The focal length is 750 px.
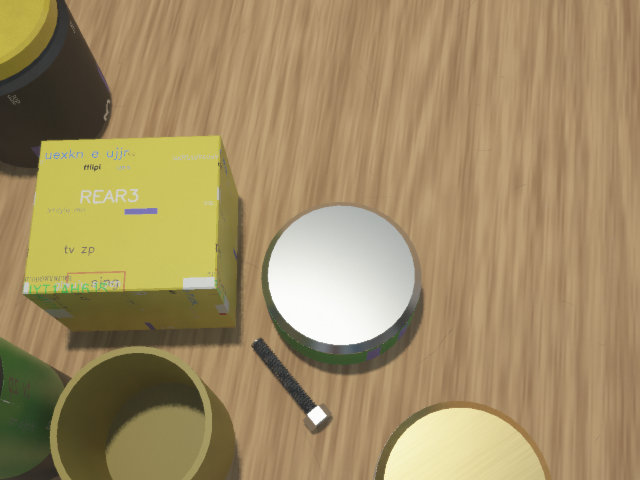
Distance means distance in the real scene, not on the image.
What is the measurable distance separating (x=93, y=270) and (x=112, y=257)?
0.035ft

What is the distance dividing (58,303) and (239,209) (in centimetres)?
12.2

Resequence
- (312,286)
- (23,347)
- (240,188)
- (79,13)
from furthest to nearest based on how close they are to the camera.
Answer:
1. (79,13)
2. (240,188)
3. (23,347)
4. (312,286)

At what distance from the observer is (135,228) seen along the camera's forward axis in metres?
0.362

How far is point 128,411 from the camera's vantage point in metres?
0.400

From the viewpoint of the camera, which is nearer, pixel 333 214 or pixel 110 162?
pixel 110 162

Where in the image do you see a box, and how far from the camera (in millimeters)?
[134,234], 361 millimeters

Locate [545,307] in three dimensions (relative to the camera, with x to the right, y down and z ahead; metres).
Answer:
(0.126, 0.038, 0.419)

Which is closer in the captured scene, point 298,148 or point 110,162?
point 110,162

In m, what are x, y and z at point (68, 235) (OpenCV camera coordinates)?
(-0.122, -0.002, 0.362)

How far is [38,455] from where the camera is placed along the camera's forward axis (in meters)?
0.348

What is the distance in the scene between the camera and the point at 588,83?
1.545 feet

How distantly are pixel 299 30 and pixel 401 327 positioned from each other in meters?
0.218

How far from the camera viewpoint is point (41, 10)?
374 mm

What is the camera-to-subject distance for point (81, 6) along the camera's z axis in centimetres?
50.1

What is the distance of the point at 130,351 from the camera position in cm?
33.7

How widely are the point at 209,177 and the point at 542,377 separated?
8.17 inches

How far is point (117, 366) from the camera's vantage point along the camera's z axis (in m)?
0.351
